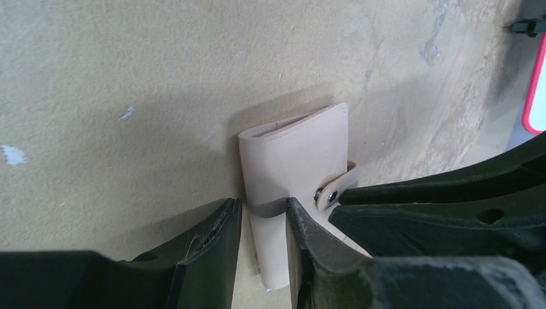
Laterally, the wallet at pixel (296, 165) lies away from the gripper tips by 0.018m to the right.
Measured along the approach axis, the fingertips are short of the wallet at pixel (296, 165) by 0.016m.
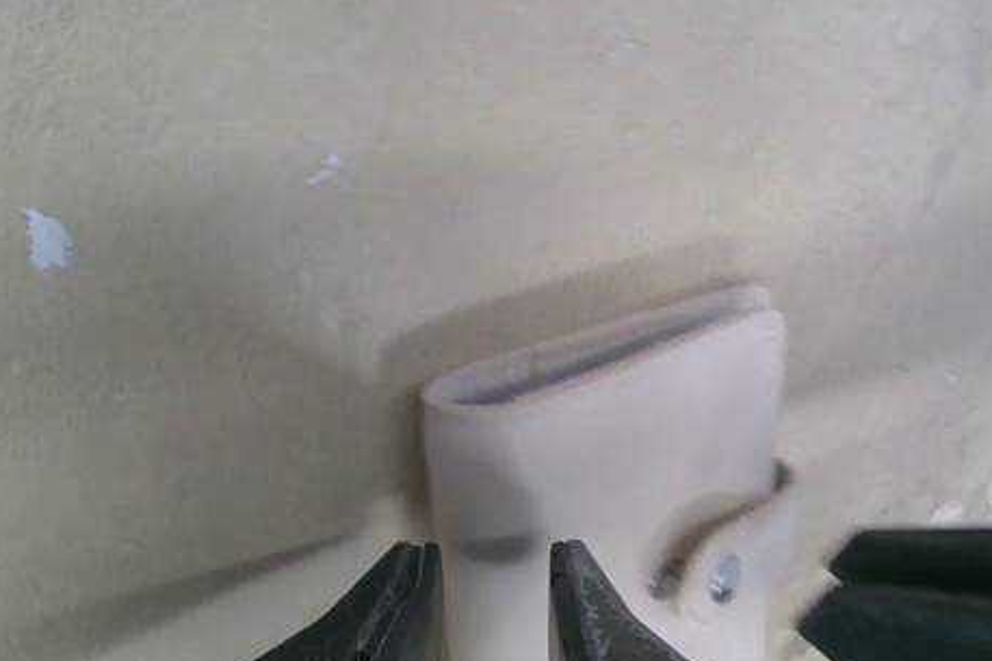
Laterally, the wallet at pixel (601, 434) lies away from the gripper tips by 0.018m to the right.
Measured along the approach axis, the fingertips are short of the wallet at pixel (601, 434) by 0.022m.
